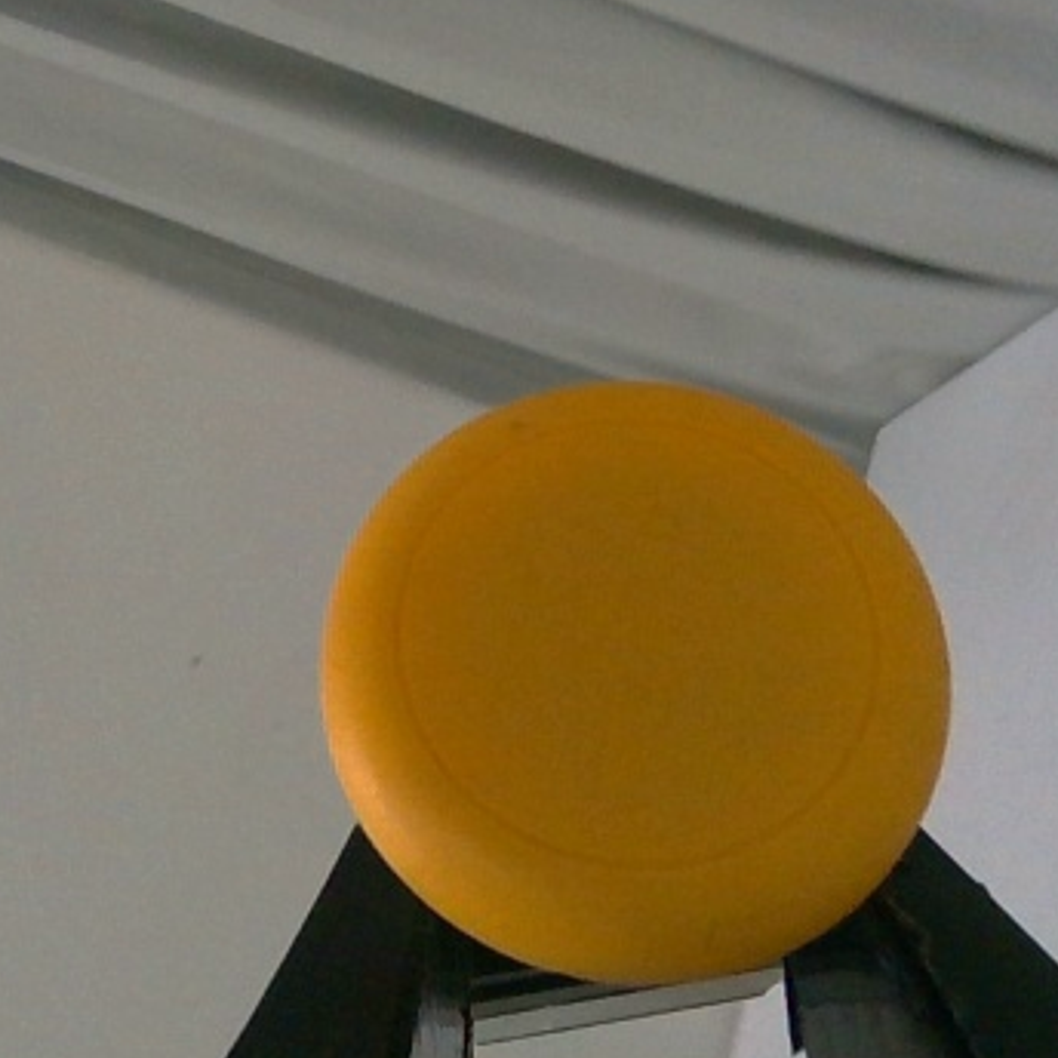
<question>What's the depth of the yellow button in this frame?
[A] 134 mm
[B] 37 mm
[C] 70 mm</question>
<answer>C</answer>
<question>How wide do my fingers need to spread to hold the yellow button?
[A] 37 mm
[B] 54 mm</question>
<answer>A</answer>
